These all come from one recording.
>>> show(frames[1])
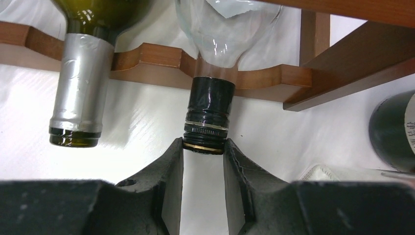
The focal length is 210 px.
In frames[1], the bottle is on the right.
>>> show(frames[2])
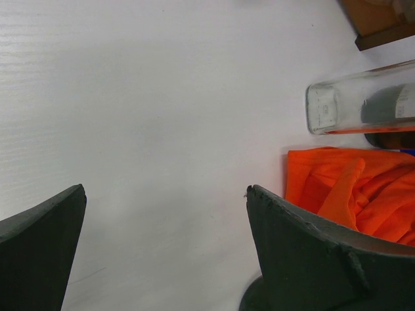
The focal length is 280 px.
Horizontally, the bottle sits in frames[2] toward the right.
